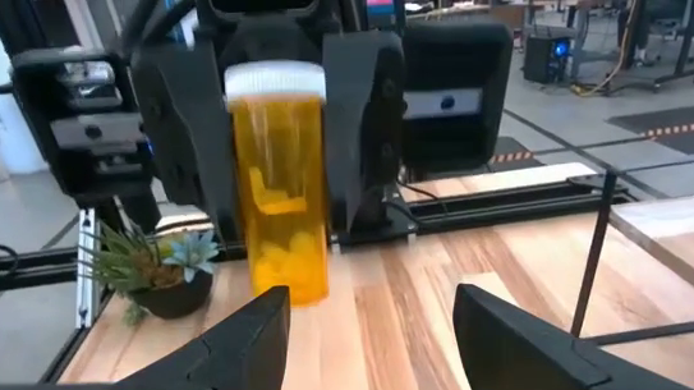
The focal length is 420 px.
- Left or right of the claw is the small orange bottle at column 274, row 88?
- Left.
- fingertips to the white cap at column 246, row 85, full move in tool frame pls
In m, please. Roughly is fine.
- Left: 0.03 m, then up: 0.05 m, then forward: 0.01 m.
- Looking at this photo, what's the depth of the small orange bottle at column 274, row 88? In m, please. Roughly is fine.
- 0.10 m.
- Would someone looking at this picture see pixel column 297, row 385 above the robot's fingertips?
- No.
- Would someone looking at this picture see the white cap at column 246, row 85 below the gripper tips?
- No.
